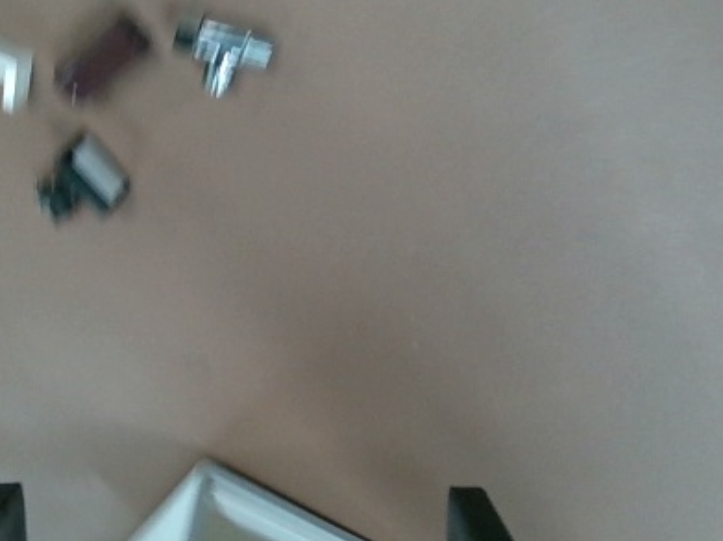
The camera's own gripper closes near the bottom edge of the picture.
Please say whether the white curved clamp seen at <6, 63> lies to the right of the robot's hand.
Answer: no
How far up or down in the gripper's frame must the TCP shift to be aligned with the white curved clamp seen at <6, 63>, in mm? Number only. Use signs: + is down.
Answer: -158
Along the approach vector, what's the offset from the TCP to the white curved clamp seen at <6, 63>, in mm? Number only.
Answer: 303
